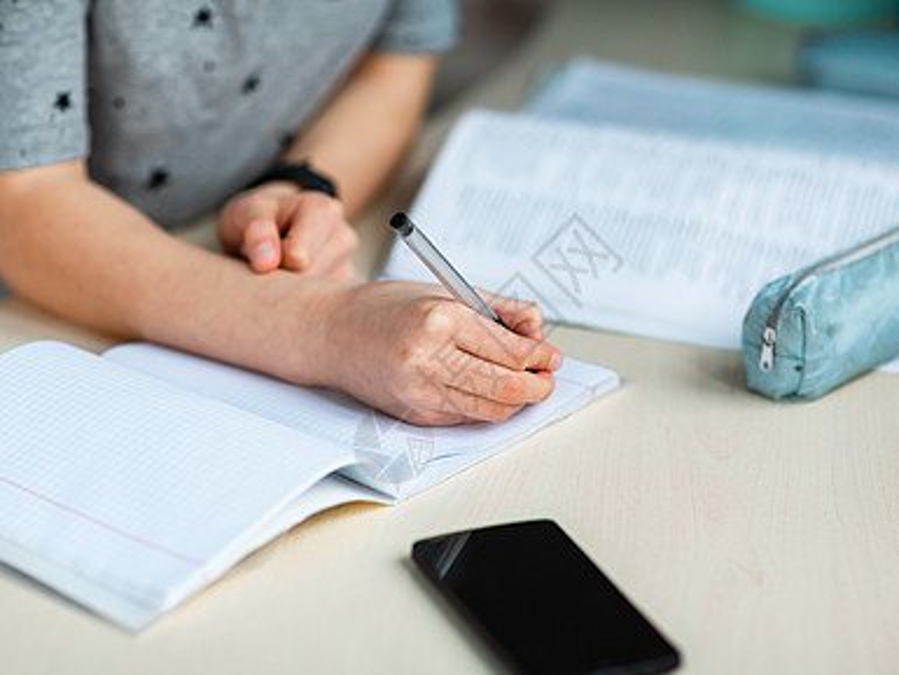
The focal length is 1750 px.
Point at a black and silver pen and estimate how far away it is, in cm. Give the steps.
Pixel: (440, 267)
Edges: (393, 216), (500, 325)
Span in pixels = √((500 − 393)² + (325 − 216)²) = 153 px
True span ≈ 6.5 cm
Depth = focal length × true span / span in pixels = 1750 × 6.5 / 153 = 74.3 cm
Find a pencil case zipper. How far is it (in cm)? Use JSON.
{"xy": [858, 255], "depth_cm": 81.0}
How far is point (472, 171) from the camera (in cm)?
97.5
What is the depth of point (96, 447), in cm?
72.0
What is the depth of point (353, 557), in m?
0.694
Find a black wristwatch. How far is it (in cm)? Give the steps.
Pixel: (297, 178)
Edges: (255, 178), (332, 183)
Span in pixels = √((332 − 255)² + (183 − 178)²) = 77 px
True span ≈ 4.2 cm
Depth = focal length × true span / span in pixels = 1750 × 4.2 / 77 = 95.5 cm
